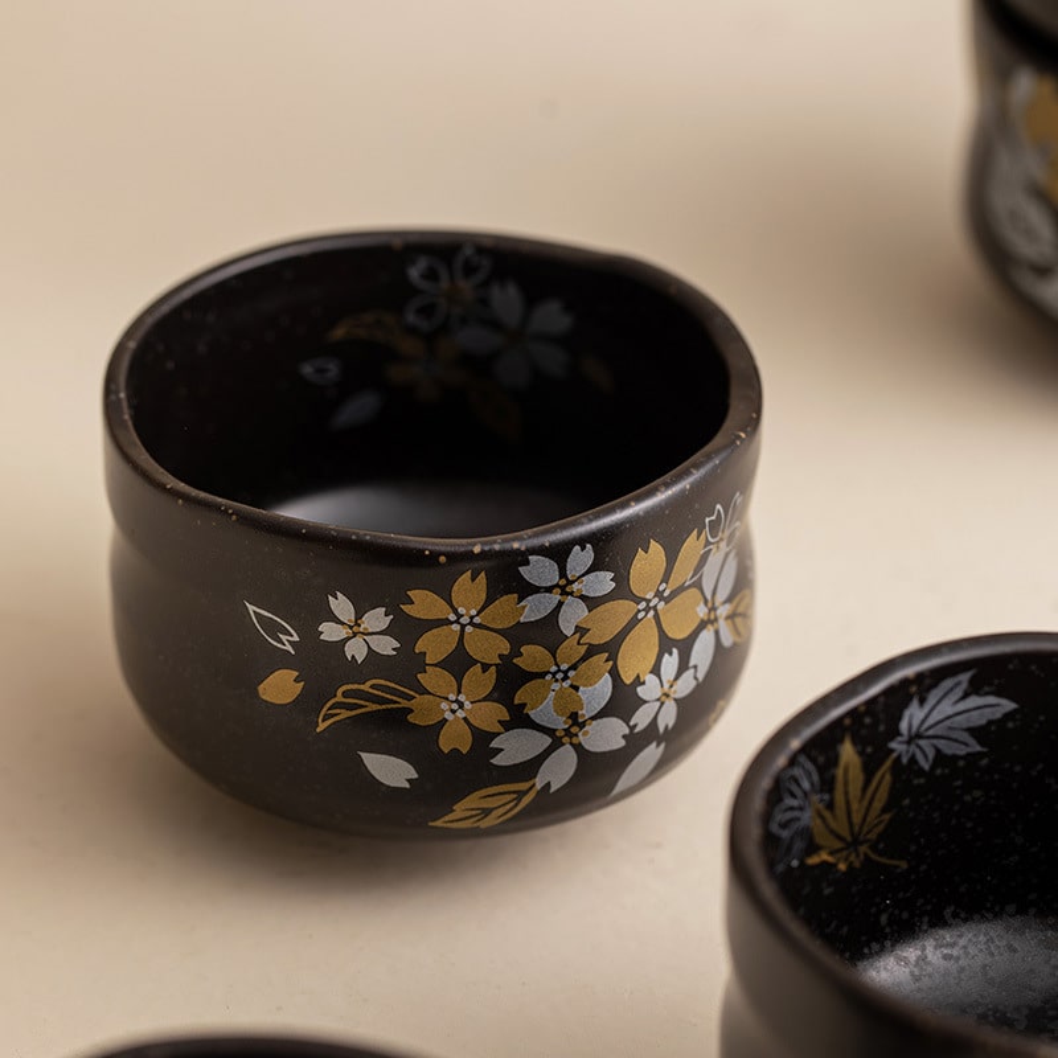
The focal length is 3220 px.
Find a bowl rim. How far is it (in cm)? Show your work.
Position in the image: (447, 546)
Edges: (103, 393), (759, 393)
Size in the image = 759 - 103 = 656 px
Physical size ≈ 12.1 cm
Depth = focal length * physical size / size in the image = 3220 * 12.1 / 656 = 59.4 cm
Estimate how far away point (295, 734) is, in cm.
57.0
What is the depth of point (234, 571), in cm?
56.2
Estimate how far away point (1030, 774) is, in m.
0.570
